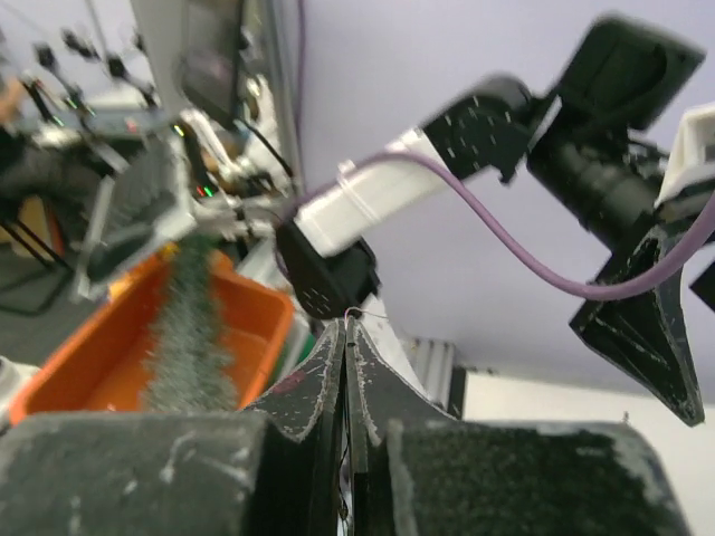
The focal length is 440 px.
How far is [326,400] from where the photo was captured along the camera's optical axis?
0.083 m

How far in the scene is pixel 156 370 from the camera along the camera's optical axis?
648mm

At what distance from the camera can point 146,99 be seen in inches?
106.65

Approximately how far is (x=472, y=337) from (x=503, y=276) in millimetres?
163

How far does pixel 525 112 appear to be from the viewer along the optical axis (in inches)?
12.26

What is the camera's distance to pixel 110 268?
56.6 cm

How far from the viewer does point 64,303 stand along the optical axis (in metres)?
2.678

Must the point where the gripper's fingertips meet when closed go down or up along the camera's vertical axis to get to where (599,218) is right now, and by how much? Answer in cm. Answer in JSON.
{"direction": "up", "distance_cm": 5.6}

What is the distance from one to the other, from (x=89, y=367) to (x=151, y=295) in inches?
6.71

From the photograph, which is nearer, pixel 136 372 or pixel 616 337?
pixel 616 337

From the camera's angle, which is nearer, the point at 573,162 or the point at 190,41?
the point at 573,162

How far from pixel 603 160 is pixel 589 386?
635 mm

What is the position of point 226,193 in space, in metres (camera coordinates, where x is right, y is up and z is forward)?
(-0.408, 0.243, 1.361)

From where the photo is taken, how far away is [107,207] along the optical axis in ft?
2.338

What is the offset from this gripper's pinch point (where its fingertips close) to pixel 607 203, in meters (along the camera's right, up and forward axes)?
(0.168, 0.065, 0.137)

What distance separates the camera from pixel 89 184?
2616 mm

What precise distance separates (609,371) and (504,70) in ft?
1.984

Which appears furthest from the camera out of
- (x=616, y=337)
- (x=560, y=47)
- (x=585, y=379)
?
(x=585, y=379)

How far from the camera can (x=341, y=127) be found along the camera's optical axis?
0.712m

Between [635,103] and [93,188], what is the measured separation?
2981mm

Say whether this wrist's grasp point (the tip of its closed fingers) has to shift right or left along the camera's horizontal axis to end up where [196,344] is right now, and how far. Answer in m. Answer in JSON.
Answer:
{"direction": "left", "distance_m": 0.245}

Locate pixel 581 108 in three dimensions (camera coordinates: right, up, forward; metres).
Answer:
(0.151, 0.109, 0.291)

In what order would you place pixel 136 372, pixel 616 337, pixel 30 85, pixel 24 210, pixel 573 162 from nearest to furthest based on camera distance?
pixel 616 337 → pixel 573 162 → pixel 136 372 → pixel 30 85 → pixel 24 210

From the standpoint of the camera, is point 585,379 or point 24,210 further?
point 24,210

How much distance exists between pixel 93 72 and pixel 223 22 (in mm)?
2884

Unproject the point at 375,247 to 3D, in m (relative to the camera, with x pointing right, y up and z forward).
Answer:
(0.035, 0.046, 0.837)

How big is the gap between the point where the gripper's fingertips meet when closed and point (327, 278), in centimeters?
31.4
